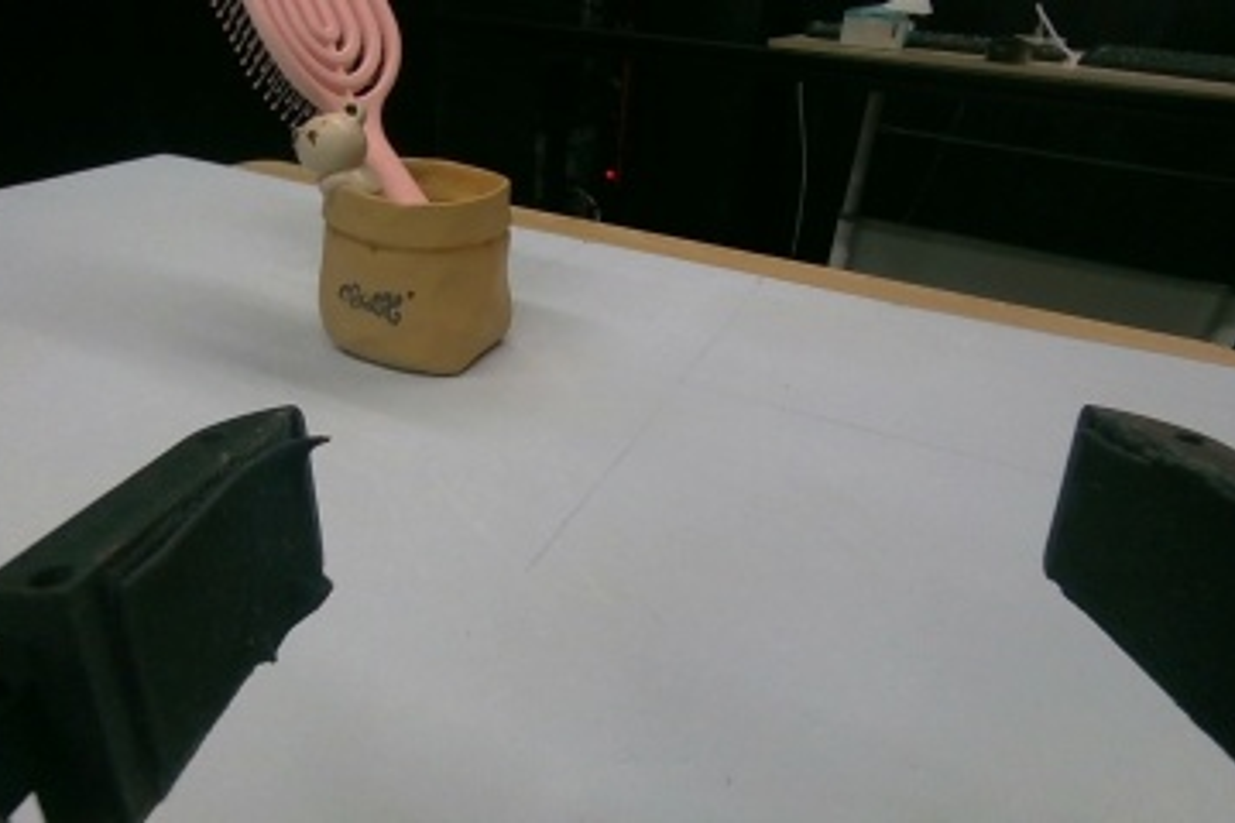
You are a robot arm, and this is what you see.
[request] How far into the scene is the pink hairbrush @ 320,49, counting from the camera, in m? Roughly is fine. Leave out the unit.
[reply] 0.30
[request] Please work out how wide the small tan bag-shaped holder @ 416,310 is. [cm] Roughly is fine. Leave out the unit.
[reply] 8
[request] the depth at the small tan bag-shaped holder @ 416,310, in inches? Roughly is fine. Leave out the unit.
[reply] 12
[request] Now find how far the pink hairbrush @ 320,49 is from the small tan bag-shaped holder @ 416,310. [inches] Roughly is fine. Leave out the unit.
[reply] 4
